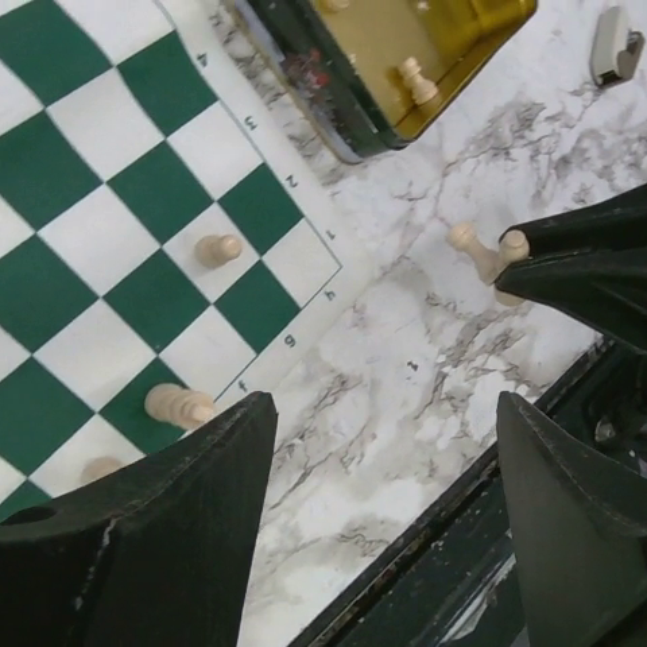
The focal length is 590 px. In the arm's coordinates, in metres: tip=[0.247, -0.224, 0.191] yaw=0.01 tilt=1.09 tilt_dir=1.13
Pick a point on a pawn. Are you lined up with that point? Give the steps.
Pawn: pixel (219, 248)
Spot straight below the gripper: (176, 384)
Offset right in the image ≈ 0.018 m
Offset up in the image ≈ 0.064 m
Image right, in the arm's axes = (cos(yaw), sin(yaw)) = (cos(0.01), sin(0.01)) = (1.000, 0.010)
Image up, in the arm's axes = (-sin(yaw), cos(yaw)) = (-0.010, 1.000)
Move = offset right × image right + offset up × image up = 0.018 × (1.000, 0.010) + 0.064 × (-0.010, 1.000) = (0.017, 0.064) m
New position = tip + move = (0.247, -0.224) + (0.017, 0.064) = (0.264, -0.160) m
Length of the move = √(0.017² + 0.064²) = 0.066 m
Lined up (within 0.02 m)? 0.066 ≥ 0.02, so no
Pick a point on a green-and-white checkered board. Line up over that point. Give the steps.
Green-and-white checkered board: pixel (59, 142)
Spot straight below the gripper: (176, 384)
Offset right in the image ≈ -0.048 m
Offset up in the image ≈ 0.105 m
Image right, in the arm's axes = (cos(yaw), sin(yaw)) = (cos(0.01), sin(0.01)) = (1.000, 0.010)
Image up, in the arm's axes = (-sin(yaw), cos(yaw)) = (-0.010, 1.000)
Move = offset right × image right + offset up × image up = -0.048 × (1.000, 0.010) + 0.105 × (-0.010, 1.000) = (-0.049, 0.105) m
New position = tip + move = (0.247, -0.224) + (-0.049, 0.105) = (0.198, -0.119) m
Length of the move = √((-0.049)² + 0.105²) = 0.116 m
Lined up before moving (within 0.02 m)? 0.116 ≥ 0.02, so no
